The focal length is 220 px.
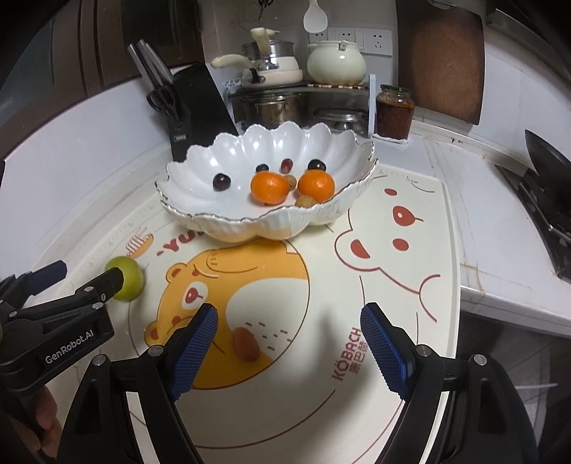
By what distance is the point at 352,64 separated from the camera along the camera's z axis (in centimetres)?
39.2

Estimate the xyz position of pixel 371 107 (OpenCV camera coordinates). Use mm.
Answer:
(193, -323, 413)

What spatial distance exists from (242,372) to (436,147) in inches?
25.82

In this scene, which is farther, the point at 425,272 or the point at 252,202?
the point at 252,202

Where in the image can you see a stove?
[549, 200]

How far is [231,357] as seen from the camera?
6.05 inches

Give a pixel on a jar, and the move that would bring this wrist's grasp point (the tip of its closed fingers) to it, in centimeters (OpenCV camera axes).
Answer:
(394,110), offset (25.6, -36.5, 28.7)

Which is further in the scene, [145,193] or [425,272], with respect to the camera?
[145,193]

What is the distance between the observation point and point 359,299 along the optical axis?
0.182m

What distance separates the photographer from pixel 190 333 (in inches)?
3.36

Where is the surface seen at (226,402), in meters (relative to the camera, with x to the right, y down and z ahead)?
(-0.046, 0.115, 0.127)

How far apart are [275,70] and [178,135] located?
296 mm

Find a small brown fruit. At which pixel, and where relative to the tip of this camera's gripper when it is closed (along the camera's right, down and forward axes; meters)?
(246, 343), offset (-0.032, 0.035, 0.018)

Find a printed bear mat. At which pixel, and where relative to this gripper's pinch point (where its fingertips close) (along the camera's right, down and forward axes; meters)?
(400, 285), offset (0.104, 0.001, 0.057)

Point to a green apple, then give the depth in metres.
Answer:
[131, 276], 0.182 metres

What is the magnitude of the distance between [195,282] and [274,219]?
111 millimetres

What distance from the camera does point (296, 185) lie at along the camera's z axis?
0.293m

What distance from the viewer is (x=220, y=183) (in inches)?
12.06

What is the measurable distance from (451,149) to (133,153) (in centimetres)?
82.5

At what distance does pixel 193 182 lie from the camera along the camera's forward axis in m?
0.303

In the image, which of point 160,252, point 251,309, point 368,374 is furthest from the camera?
point 160,252

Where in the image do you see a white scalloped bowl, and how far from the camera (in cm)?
(200,178), 31.6 cm

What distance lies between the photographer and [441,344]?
13.8 centimetres
